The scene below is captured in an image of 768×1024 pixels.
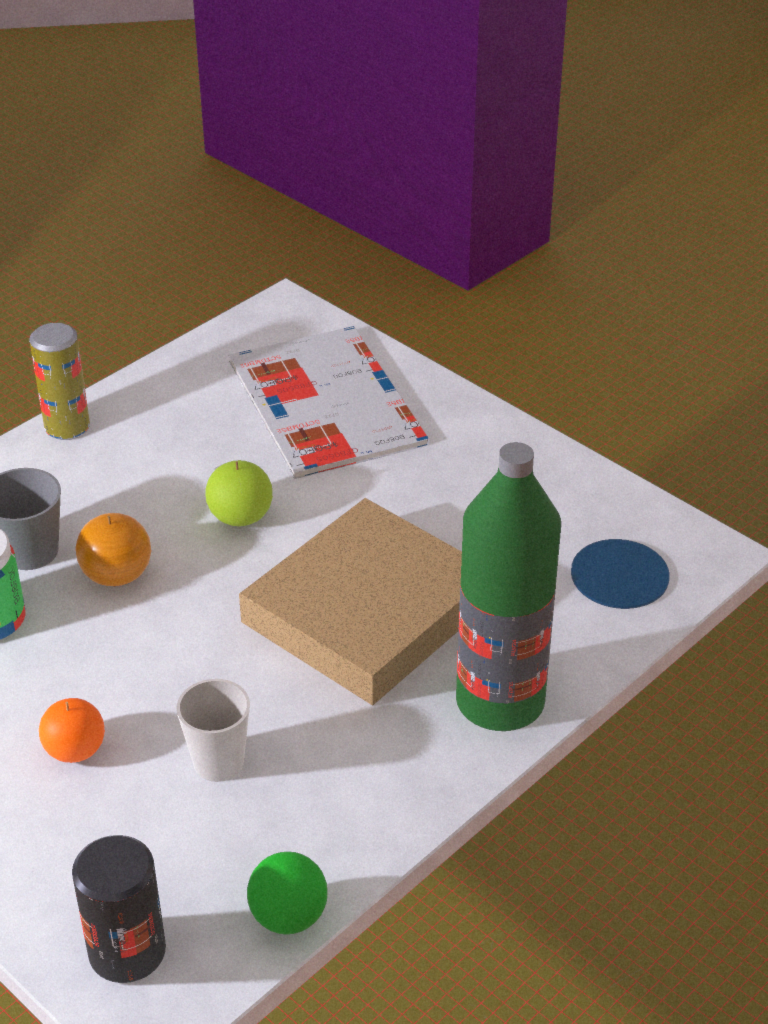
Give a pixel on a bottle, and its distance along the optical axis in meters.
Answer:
[507, 596], 1.530 meters

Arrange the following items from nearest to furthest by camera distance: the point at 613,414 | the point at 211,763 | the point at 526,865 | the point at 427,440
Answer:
1. the point at 211,763
2. the point at 427,440
3. the point at 526,865
4. the point at 613,414

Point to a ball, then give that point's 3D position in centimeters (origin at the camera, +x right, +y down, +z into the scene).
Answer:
(287,892), at (-8.1, 31.9, 143.2)

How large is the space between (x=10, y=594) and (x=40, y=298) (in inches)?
68.92

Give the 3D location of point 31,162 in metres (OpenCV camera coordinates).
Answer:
(-0.776, -0.769, 3.760)

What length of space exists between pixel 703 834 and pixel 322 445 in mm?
842

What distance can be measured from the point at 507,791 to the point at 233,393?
0.68 meters

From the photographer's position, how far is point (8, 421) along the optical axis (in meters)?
3.07

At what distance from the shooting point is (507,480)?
1480 mm

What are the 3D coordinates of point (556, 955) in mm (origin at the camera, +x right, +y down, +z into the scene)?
(225, 578, 2225)

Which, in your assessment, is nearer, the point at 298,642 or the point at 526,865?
the point at 298,642

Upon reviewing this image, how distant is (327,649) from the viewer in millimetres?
1675

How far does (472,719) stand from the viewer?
1655 mm

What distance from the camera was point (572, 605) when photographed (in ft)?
5.84

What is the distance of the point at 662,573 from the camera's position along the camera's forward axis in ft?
5.94

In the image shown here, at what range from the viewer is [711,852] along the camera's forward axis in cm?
235.0

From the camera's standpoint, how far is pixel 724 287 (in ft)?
11.13

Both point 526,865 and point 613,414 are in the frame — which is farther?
point 613,414

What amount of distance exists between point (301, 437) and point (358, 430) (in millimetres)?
67
